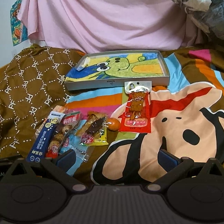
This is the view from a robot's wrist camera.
1. Looking at this photo, what's the depth of the point at [206, 167]? No need to be exact.
61 mm
2. If you stretched a string from the bedspread at pixel [176, 131] straight to the orange at pixel [114, 124], how long would it be? No need to be exact.
147 mm
3. Measure how far the point at [39, 71] and the red packet at pixel [137, 112] are from each other. No need to be exact.
404 mm
